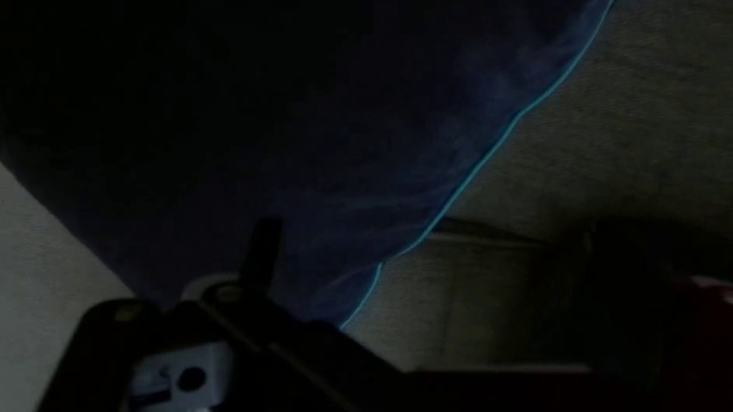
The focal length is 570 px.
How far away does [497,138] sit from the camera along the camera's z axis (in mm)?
307

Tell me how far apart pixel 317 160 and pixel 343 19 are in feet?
0.248

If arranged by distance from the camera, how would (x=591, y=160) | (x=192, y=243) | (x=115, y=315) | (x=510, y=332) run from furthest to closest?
(x=510, y=332) → (x=591, y=160) → (x=192, y=243) → (x=115, y=315)

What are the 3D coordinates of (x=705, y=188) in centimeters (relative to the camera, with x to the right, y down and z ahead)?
(24.9, -1.3, 43.8)

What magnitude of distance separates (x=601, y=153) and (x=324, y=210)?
24.8cm

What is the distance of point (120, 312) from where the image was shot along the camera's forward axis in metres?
0.103

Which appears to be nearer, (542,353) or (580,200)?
(542,353)

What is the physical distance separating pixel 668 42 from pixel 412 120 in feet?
0.769

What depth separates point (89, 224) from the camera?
383 mm

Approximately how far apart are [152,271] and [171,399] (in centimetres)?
28.2

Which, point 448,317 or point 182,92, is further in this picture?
point 448,317

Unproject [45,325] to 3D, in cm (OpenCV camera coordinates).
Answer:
(-74.5, 27.8, 129.2)

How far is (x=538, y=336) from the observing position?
447 mm

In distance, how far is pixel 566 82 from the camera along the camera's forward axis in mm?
439

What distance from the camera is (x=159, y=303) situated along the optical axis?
1.277 feet

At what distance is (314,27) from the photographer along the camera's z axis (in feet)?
0.863

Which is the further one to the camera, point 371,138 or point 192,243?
point 192,243

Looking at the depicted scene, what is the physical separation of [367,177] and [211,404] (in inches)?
7.84

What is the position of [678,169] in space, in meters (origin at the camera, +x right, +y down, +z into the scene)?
(0.230, -0.027, 0.438)

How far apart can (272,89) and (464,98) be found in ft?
0.311

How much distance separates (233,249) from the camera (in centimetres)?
34.2

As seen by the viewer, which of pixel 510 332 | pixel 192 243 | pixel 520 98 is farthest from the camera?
pixel 510 332

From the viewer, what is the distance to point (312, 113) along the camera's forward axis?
0.284m
